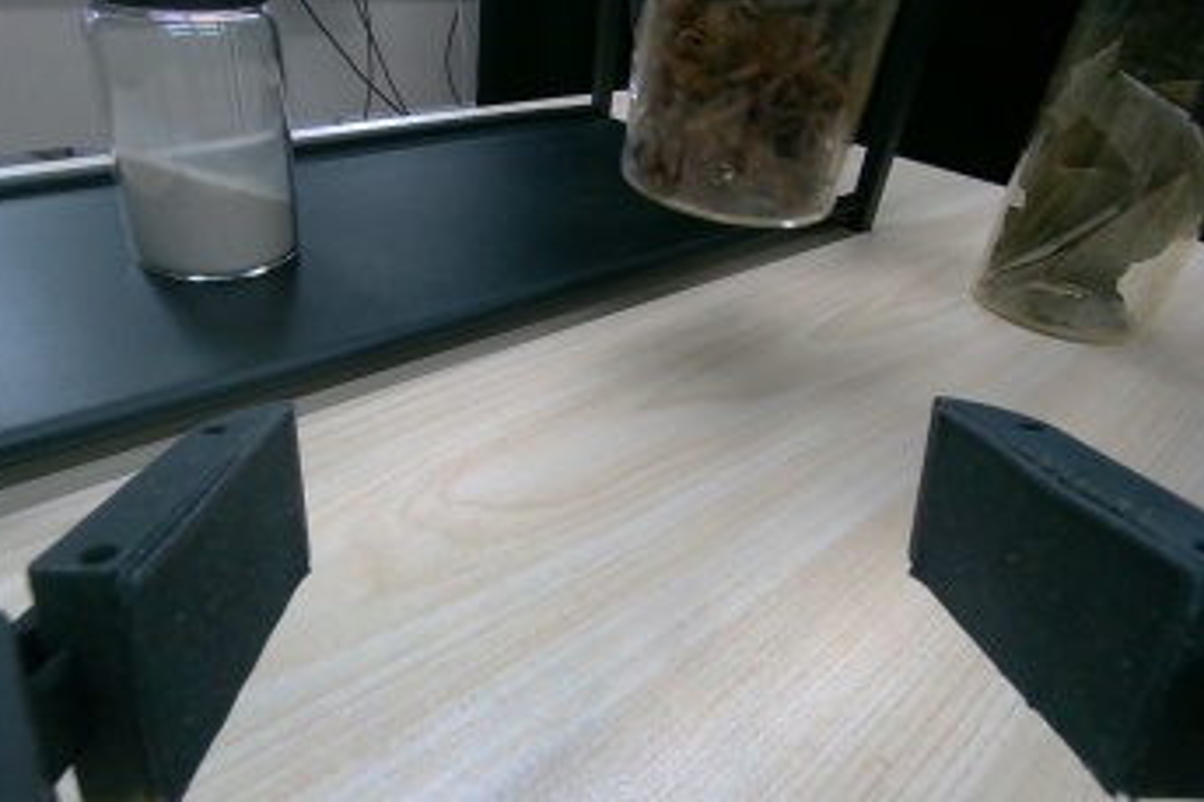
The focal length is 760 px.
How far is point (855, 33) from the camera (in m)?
0.187
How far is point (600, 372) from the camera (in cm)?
24.6
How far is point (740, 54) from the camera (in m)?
0.189
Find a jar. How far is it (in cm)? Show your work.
Location: (754, 82)
Edge pixels: (634, 73), (867, 99)
Apparent size = sqrt((867 - 634)^2 + (99 - 73)^2) = 234 px
Physical size: about 6.2 cm
Distance = focal length * physical size / apparent size = 760 * 6.2 / 234 = 20.1 cm
